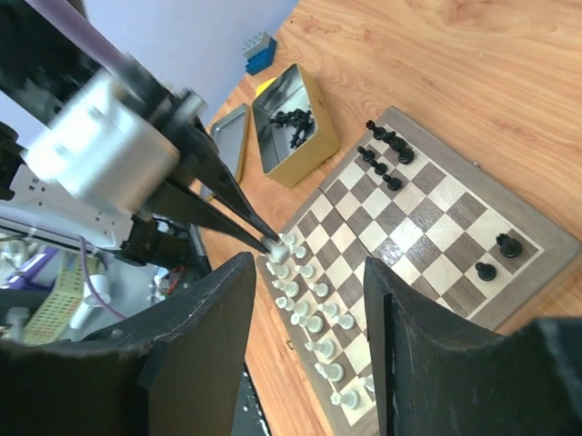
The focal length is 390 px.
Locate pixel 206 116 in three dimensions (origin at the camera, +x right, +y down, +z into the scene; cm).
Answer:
(-19.3, -23.5, 92.2)

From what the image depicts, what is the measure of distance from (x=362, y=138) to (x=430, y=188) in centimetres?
13.7

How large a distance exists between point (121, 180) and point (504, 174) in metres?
0.359

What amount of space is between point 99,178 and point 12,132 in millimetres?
391

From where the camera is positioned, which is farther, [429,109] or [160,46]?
[160,46]

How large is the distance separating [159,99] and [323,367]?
312 millimetres

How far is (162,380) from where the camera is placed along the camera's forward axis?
0.069 metres

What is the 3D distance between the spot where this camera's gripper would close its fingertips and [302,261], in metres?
0.356

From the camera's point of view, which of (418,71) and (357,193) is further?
(418,71)

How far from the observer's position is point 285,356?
0.501 m

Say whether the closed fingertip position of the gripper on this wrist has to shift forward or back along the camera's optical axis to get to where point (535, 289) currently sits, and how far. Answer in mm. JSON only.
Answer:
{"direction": "forward", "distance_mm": 154}

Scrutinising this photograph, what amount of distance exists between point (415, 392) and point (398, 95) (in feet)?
1.706

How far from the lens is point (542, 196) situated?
347 mm

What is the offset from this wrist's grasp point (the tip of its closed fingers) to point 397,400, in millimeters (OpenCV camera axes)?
(15, 19, -73)

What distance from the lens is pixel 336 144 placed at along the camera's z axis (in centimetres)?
56.6

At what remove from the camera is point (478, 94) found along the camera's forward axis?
435 mm

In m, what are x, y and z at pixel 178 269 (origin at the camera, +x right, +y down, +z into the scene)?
(-0.207, 0.096, 0.747)

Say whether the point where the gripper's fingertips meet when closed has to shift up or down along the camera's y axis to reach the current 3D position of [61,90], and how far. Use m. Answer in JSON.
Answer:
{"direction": "up", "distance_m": 0.091}

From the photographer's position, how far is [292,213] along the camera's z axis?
59.4cm

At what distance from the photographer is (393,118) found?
0.484 m

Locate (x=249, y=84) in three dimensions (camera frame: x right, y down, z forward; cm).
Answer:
(-8.8, -28.8, 85.1)

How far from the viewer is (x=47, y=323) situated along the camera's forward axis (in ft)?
3.345

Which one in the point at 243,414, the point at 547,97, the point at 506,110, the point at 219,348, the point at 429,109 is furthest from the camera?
the point at 243,414

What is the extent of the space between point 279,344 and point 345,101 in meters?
0.372

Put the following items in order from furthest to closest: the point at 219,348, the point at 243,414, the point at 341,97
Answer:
the point at 341,97, the point at 243,414, the point at 219,348

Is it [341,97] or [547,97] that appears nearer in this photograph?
[547,97]

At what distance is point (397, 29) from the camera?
576 millimetres
